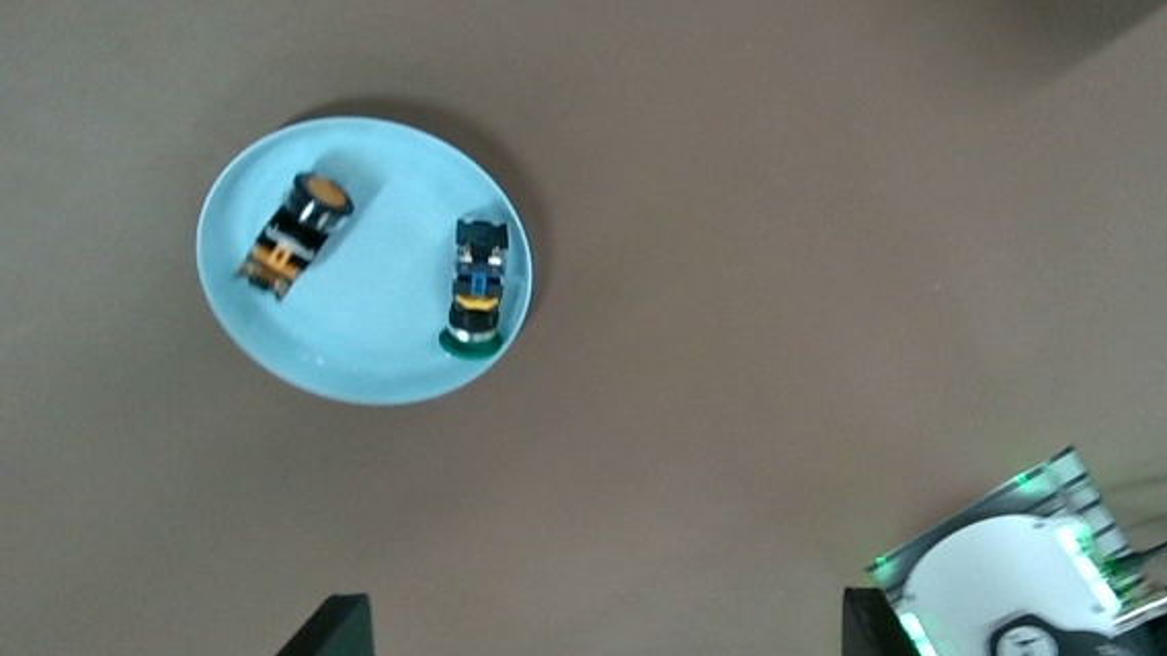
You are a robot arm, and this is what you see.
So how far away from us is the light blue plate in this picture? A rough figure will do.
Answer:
49 cm.
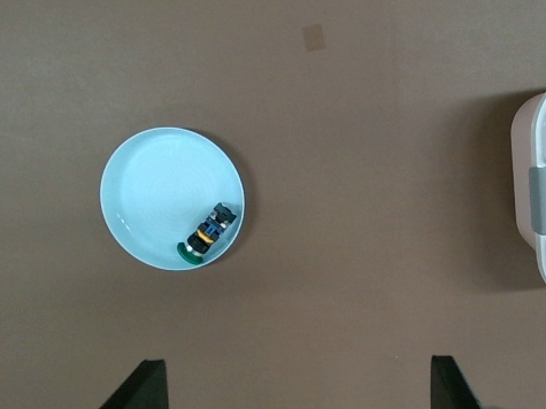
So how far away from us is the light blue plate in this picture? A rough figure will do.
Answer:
57 cm.
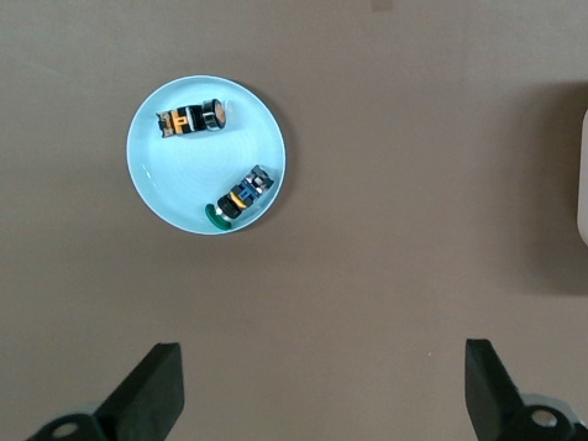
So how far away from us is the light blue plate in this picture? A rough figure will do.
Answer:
57 cm.
